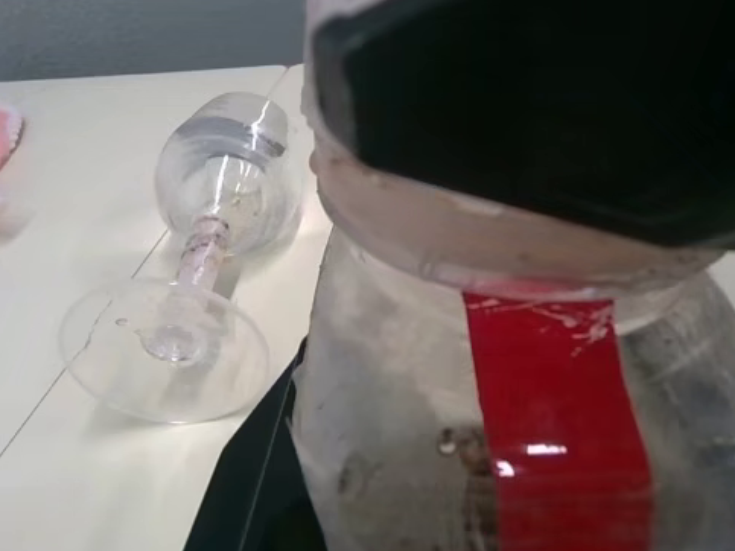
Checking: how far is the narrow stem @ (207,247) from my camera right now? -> About 26.5 centimetres from the camera.
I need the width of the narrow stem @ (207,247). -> Probably around 1.6 centimetres.
